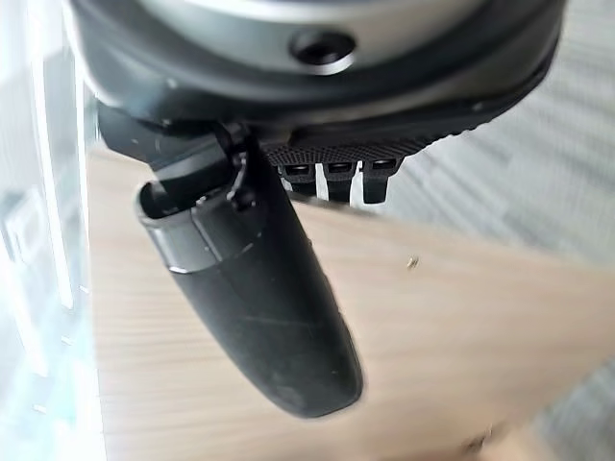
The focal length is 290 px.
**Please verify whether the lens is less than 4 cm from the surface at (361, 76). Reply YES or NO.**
NO.

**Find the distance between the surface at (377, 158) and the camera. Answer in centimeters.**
8.6 cm.

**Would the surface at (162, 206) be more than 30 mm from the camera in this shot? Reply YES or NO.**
YES.

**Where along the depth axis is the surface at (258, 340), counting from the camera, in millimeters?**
65 mm.

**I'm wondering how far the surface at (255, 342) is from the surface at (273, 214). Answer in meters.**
0.029 m.

